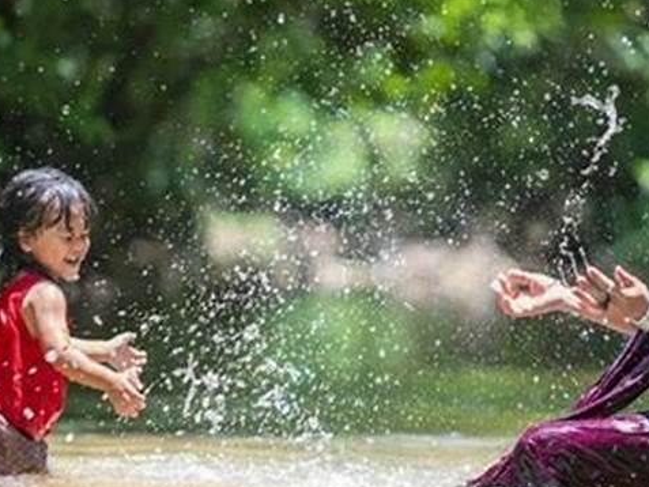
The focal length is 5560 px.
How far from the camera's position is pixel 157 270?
46.4 meters

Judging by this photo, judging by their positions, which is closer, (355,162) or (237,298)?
(237,298)

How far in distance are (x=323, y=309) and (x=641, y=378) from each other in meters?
32.1

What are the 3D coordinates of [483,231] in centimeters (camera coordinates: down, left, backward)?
(-12, -165, -5776)

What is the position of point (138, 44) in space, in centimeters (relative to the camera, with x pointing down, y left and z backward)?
(-152, 143, -4253)

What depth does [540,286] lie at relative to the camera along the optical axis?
15.9m

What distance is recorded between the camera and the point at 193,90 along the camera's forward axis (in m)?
43.6

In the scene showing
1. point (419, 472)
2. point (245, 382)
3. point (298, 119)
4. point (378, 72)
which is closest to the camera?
point (419, 472)

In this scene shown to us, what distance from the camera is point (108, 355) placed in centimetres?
1752

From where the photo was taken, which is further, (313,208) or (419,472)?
(313,208)

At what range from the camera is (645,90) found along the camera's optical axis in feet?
178

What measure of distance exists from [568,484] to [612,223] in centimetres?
4281

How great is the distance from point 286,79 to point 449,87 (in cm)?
205

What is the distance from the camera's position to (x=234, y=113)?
4500 centimetres

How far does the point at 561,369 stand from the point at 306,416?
8536mm

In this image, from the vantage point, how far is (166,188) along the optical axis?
4474 cm

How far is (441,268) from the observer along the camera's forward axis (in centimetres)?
5798

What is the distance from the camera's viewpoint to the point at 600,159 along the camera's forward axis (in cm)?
5884

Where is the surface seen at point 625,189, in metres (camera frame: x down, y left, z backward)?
(-0.57, -3.22, -59.43)

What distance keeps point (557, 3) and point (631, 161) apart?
681 inches

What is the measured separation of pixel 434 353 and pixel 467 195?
1814cm

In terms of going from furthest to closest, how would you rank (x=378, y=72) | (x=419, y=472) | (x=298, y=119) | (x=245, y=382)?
(x=298, y=119) → (x=378, y=72) → (x=245, y=382) → (x=419, y=472)

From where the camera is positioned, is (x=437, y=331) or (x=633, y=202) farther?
(x=633, y=202)
